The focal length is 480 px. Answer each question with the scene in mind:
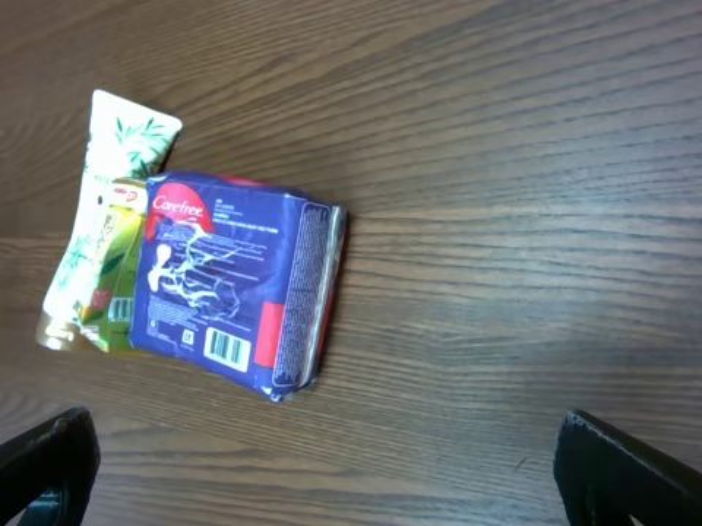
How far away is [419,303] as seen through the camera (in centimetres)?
28.9

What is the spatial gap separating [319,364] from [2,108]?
479 millimetres

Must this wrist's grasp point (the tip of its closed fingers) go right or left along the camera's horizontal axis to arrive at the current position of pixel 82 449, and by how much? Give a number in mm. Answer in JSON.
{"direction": "left", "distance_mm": 46}

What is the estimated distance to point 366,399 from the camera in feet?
0.987

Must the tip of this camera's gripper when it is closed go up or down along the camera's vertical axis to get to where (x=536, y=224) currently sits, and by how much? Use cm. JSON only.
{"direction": "up", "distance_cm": 5.6}

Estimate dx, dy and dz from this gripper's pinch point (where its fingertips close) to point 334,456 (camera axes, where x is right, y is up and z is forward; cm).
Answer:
(-0.5, -9.2, 21.4)

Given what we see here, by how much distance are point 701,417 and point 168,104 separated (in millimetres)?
410

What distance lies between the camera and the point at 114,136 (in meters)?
0.370

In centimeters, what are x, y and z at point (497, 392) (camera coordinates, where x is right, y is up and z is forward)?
(8.1, -7.2, 26.8)

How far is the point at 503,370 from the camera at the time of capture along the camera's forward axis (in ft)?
0.877

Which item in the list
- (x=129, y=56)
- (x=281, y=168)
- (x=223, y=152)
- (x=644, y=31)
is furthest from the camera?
(x=129, y=56)

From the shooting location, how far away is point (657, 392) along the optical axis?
237mm

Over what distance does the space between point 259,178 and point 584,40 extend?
218mm

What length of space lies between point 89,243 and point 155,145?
9.4 centimetres

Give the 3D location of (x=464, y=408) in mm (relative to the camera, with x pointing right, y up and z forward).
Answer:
(64, -83, 275)

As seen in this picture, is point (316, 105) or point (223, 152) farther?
point (223, 152)

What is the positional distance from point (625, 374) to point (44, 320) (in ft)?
1.359

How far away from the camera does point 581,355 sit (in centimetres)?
25.1

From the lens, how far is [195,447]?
359mm

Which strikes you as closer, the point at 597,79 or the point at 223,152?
the point at 597,79

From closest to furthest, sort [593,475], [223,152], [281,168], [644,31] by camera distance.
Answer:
1. [593,475]
2. [644,31]
3. [281,168]
4. [223,152]

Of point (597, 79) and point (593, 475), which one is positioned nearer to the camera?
point (593, 475)

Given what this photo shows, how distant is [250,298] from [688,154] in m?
0.235

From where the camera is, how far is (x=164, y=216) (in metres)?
0.303

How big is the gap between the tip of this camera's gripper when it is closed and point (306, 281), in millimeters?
187

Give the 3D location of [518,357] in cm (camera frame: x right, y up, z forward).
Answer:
(9.1, -5.1, 26.4)

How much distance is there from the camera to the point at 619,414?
0.243m
